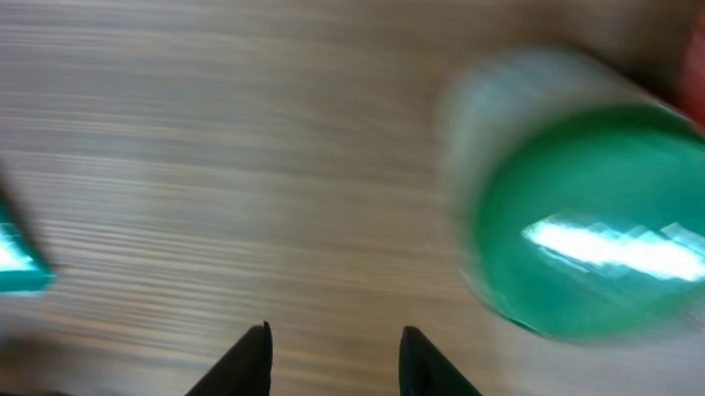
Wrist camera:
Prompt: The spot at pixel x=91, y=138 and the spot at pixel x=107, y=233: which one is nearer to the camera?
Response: the spot at pixel x=91, y=138

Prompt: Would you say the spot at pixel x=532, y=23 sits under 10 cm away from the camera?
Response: no

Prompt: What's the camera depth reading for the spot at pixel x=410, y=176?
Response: approximately 19.2 cm

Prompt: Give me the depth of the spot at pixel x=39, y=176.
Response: approximately 21.7 cm

